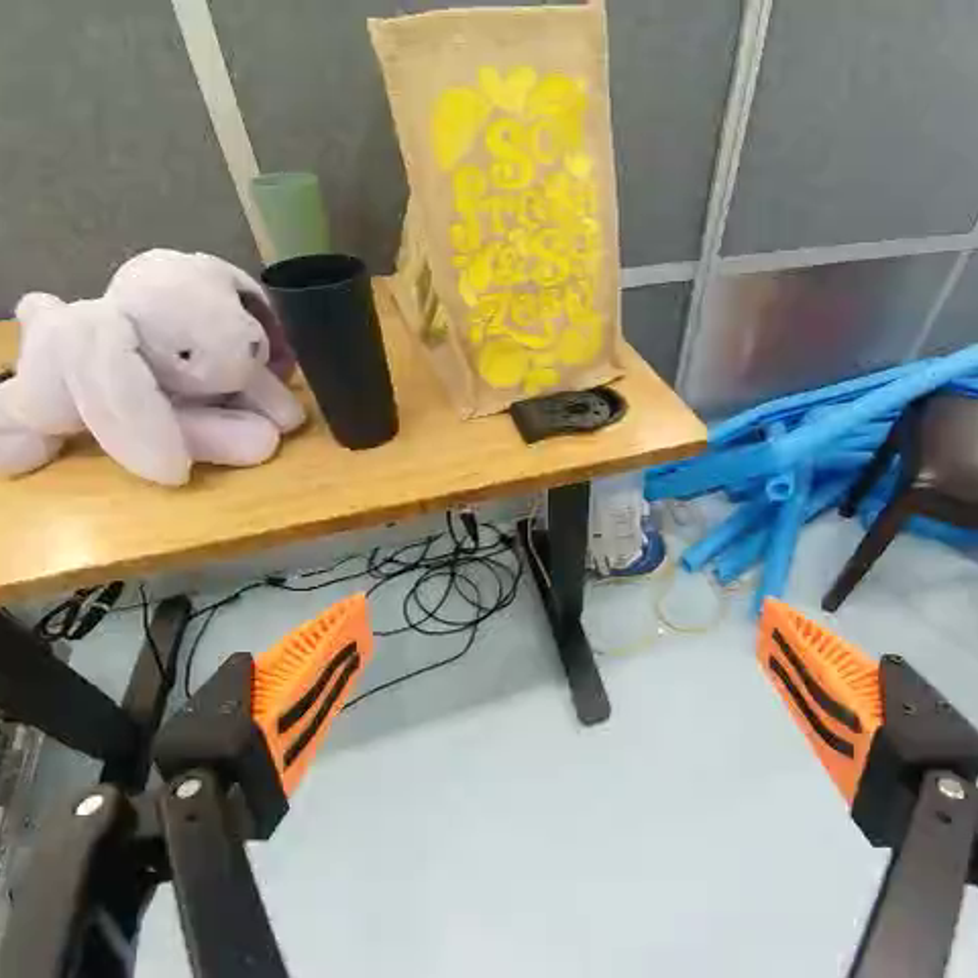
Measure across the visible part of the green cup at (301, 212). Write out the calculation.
Physical size ≈ 8.7 cm
Endpoints: (260, 218), (324, 209)
Apparent size = √((324 - 260)² + (218 - 209)²) = 65 px
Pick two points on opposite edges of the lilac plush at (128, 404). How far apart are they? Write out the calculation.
Physical size ≈ 15.5 cm
Endpoints: (100, 297), (148, 480)
Apparent size = √((148 - 100)² + (480 - 297)²) = 189 px
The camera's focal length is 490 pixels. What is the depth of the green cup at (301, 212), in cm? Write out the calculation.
Distance from the camera = focal length · physical size / apparent size = 490 · 8.7 / 65 = 65.6 cm
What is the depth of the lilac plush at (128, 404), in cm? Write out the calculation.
Distance from the camera = focal length · physical size / apparent size = 490 · 15.5 / 189 = 40.2 cm
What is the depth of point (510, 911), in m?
0.799
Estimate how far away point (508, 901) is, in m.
0.811
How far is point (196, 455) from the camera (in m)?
0.471
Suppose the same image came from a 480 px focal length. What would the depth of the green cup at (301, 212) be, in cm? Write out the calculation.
Distance from the camera = focal length · physical size / apparent size = 480 · 8.7 / 65 = 64.2 cm
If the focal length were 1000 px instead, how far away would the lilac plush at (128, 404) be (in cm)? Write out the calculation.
Distance from the camera = focal length · physical size / apparent size = 1000 · 15.5 / 189 = 82.0 cm
